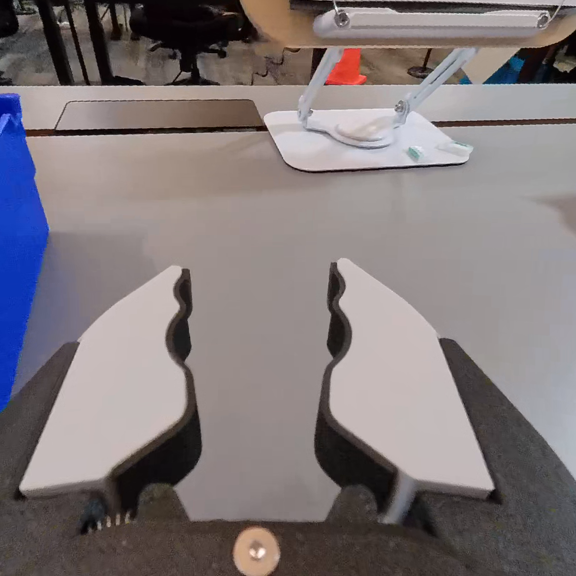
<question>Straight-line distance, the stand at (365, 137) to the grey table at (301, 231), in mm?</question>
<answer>Just about 197 millimetres.</answer>
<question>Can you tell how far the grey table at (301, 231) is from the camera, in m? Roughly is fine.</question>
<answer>Looks like 0.34 metres.</answer>
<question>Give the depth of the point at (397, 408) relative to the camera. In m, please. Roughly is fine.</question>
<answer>About 0.08 metres from the camera.</answer>
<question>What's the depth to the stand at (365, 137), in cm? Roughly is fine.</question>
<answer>Roughly 46 centimetres.</answer>
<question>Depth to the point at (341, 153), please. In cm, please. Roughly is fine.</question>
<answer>Looks like 45 centimetres.</answer>
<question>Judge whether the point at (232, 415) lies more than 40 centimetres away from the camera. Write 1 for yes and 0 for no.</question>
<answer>0</answer>
